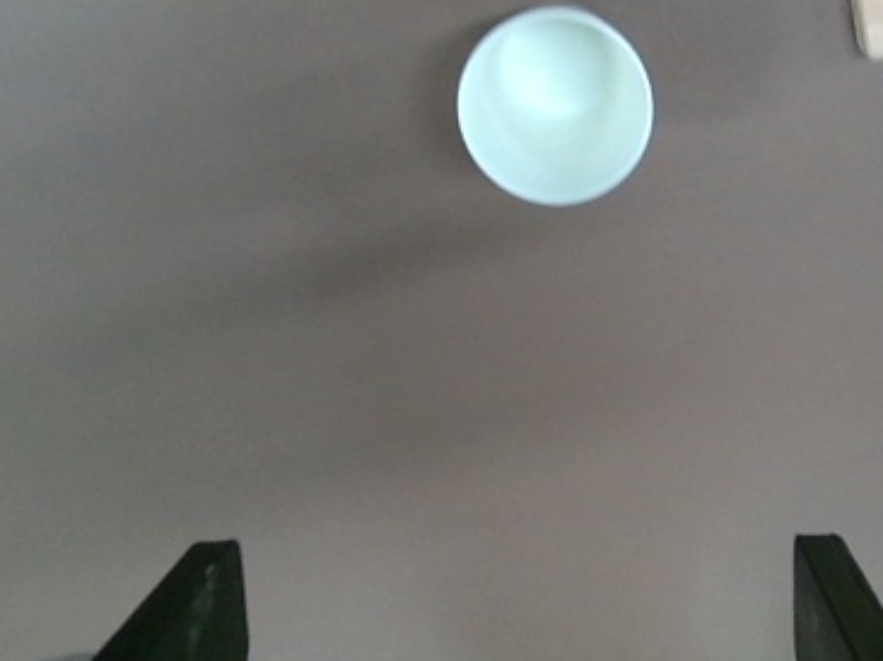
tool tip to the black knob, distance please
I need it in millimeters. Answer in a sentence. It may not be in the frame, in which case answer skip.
skip
Give a pixel on the upright cup, and its distance along the optical axis in millimeters. It may not be in the frame, in which case answer skip.
556,104, 443mm
